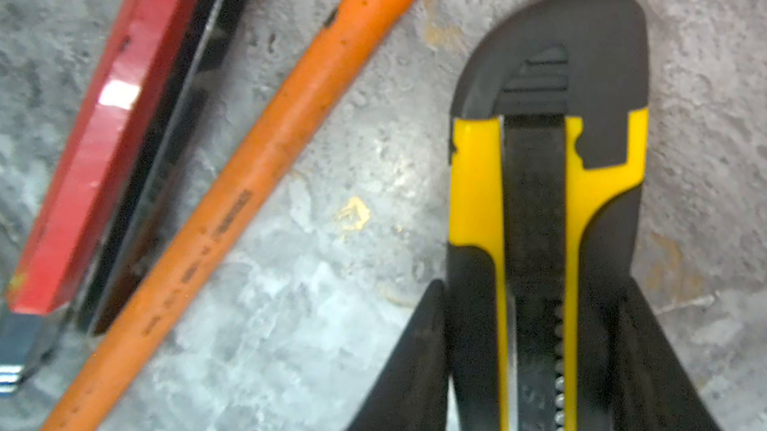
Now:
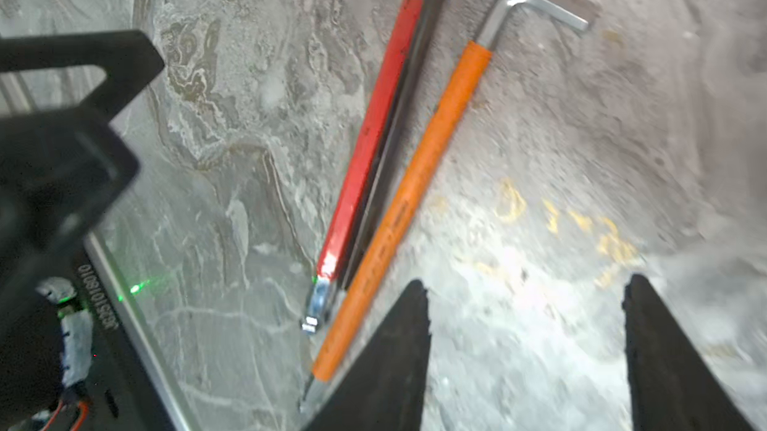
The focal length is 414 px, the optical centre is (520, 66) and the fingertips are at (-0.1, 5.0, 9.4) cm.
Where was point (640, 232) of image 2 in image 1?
[715, 257]
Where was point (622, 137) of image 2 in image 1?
[710, 110]
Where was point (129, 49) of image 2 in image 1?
out of view
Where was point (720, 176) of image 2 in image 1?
out of view
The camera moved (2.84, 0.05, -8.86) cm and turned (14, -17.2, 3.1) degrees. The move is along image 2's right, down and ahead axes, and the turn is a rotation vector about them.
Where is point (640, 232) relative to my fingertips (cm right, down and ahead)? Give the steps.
Same point in image 1: (715, 257)
Lens distortion: small
Without the rotation = (715, 257) rotated by (-14, 17.2, -3.1) degrees = (982, 454)
Parallax in x = 982 − 640 = 342 px
Pixels from centre = 982 − 520 = 462 px
Depth = (focal length × move right − pixels from centre × move ahead) ÷ parallax = (414 × 2.84 − 462 × (-8.86)) ÷ 342 = (1175.76 − (-4093.32)) ÷ 342 = 5269.08 ÷ 342 = 15.4 cm
Right of the camera ≈ 4.5 cm
Down from the camera ≈ 5.8 cm
Offset = (right, down, depth) − fingertips = (4.5, 5.8, 15.4) − (-0.1, 5.0, 9.4) = (4.6, 0.8, 6.0) cm
Between the fingers? no
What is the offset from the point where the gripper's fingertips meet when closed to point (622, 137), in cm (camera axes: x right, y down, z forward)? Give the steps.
Same point in image 1: (710, 110)
Lens distortion: small
Without the rotation = (710, 110) rotated by (-14, 17.2, -3.1) degrees = (918, 223)
Parallax in x = 918 − 622 = 296 px
Pixels from centre = 918 − 520 = 398 px
Depth = (focal length × move right − pixels from centre × move ahead) ÷ parallax = (414 × 2.84 − 398 × (-8.86)) ÷ 296 = (1175.76 − (-3526.28)) ÷ 296 = 4702.04 ÷ 296 = 15.9 cm
Right of the camera = (x − centre x) × depth ÷ focal length = (622 − 520) × 15.9 ÷ 414 = 3.9 cm
Down from the camera = (y − centre y) × depth ÷ focal length = (137 − 66) × 15.9 ÷ 414 = 2.7 cm
Offset = (right, down, depth) − fingertips = (3.9, 2.7, 15.9) − (-0.1, 5.0, 9.4) = (4.0, -2.3, 6.5) cm
Between the fingers? no
